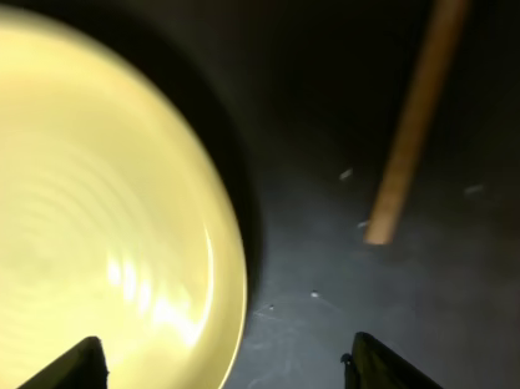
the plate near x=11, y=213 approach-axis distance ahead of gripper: 7.7 centimetres.
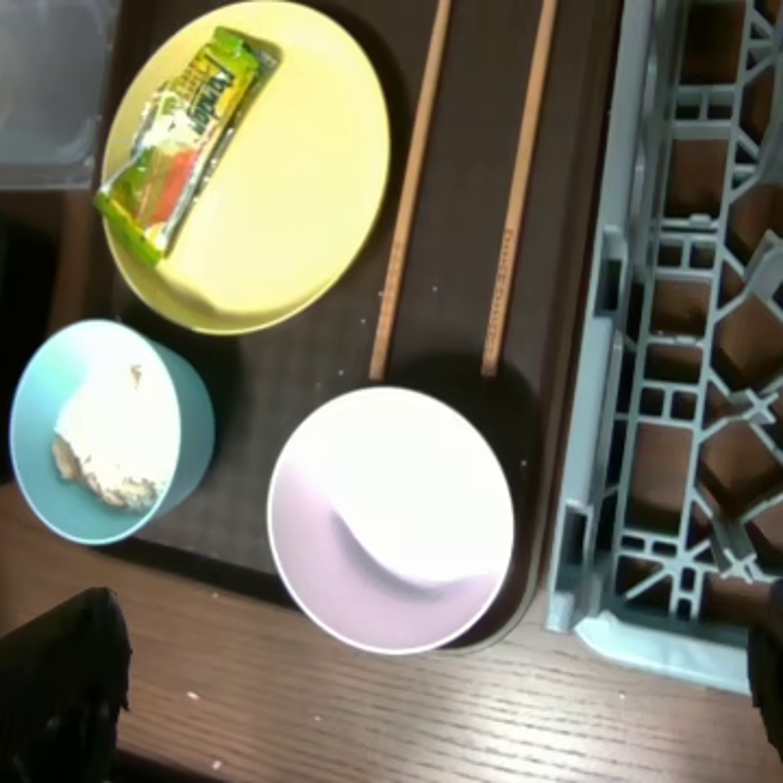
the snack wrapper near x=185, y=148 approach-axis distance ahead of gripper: 35.0 centimetres.
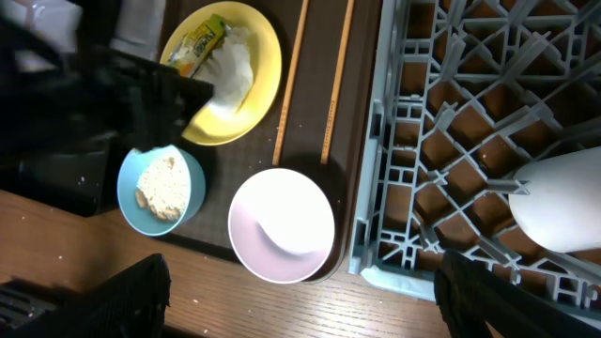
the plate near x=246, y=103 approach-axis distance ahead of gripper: 31.6 centimetres.
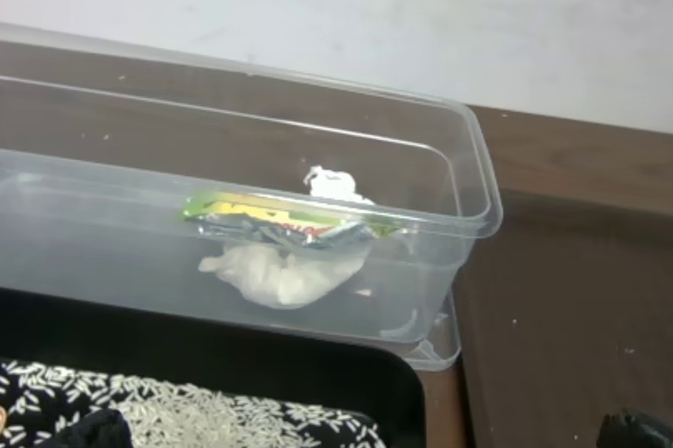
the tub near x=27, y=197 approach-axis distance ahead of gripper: 15.9 centimetres.
